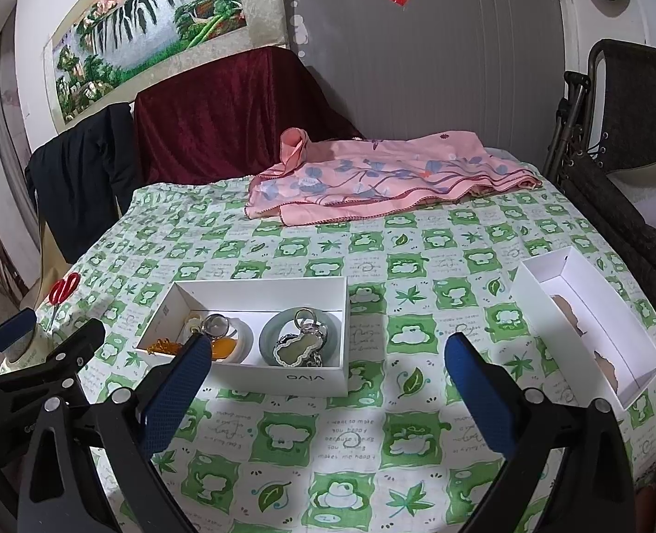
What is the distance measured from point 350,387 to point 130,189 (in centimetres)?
85.6

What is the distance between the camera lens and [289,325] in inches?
10.47

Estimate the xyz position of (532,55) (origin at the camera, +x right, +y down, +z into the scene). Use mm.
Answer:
(553, -561, 451)

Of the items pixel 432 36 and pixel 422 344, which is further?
pixel 432 36

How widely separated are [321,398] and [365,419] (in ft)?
0.132

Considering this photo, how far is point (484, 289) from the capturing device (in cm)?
26.7

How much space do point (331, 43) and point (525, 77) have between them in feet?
1.758

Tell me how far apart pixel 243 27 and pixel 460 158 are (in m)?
0.640

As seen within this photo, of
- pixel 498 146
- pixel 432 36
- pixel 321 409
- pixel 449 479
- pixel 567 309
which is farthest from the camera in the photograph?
pixel 498 146

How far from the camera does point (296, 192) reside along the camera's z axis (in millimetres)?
471

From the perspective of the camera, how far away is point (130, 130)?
0.656m

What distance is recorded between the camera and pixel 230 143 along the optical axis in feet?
1.860

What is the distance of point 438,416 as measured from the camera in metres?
0.179

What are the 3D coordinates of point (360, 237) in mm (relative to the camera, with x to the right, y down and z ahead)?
(42, -38, 368)

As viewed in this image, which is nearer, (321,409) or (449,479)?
(449,479)

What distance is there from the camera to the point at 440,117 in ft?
2.107

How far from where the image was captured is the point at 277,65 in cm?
46.8

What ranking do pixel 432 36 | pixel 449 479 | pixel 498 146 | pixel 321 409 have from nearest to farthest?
pixel 449 479 → pixel 321 409 → pixel 432 36 → pixel 498 146

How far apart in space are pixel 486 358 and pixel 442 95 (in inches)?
26.74

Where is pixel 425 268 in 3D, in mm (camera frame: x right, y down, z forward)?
(109, 2, 306)

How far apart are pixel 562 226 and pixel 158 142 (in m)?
0.872

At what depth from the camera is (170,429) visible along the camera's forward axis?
2.56 inches

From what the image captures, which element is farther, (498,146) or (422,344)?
(498,146)
